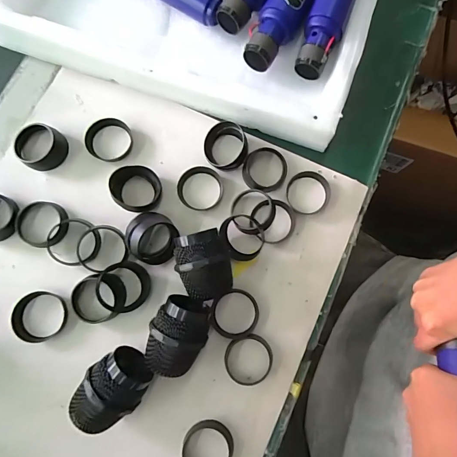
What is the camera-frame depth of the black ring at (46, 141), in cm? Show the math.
Edges: (13, 147), (68, 147)
Physical size across the line of sight ≈ 5.4 cm
Size in the image = 68 - 13 = 55 px
Focal length ≈ 330 px
Depth = focal length × physical size / size in the image = 330 × 5.4 / 55 = 32.4 cm
